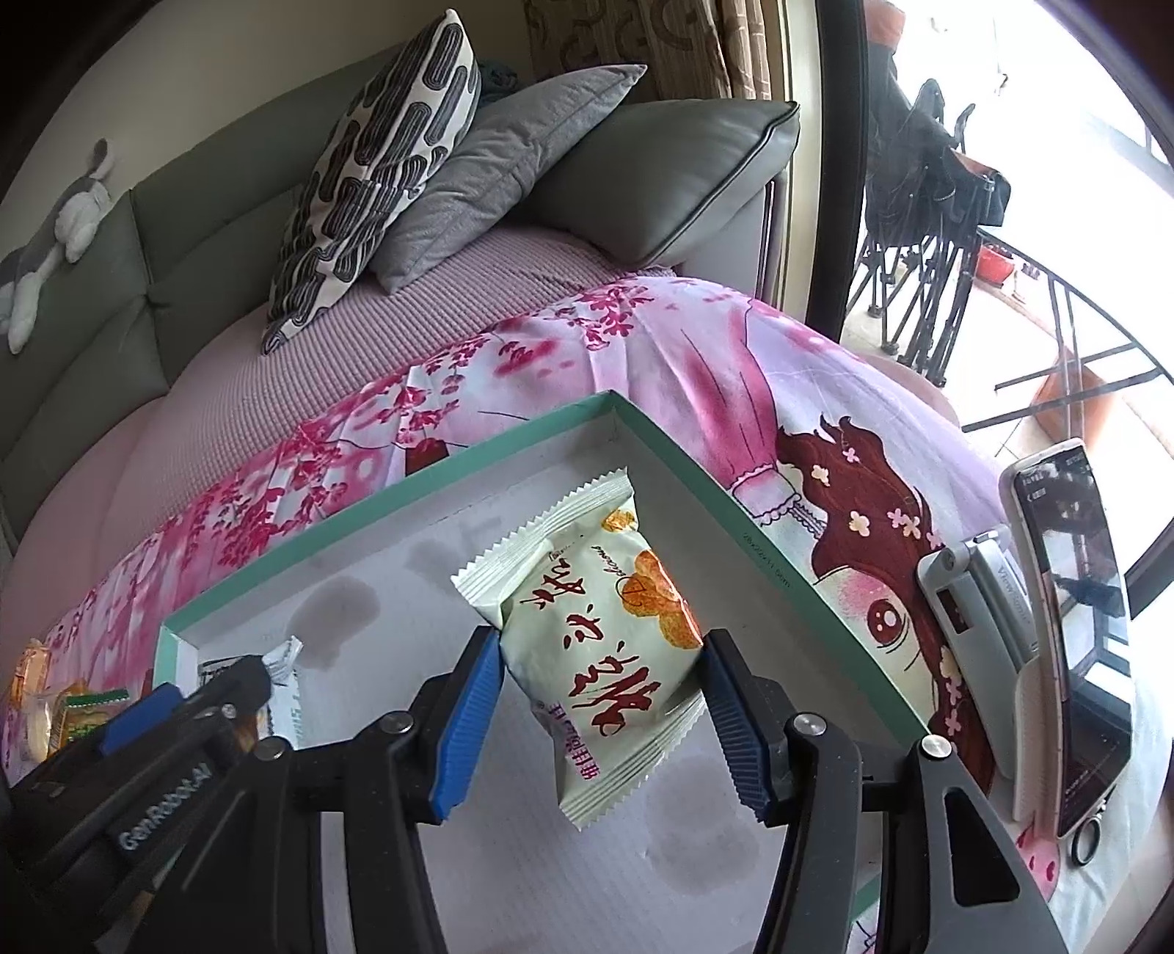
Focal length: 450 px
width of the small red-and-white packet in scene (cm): 4.6
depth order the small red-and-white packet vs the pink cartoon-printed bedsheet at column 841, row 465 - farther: pink cartoon-printed bedsheet
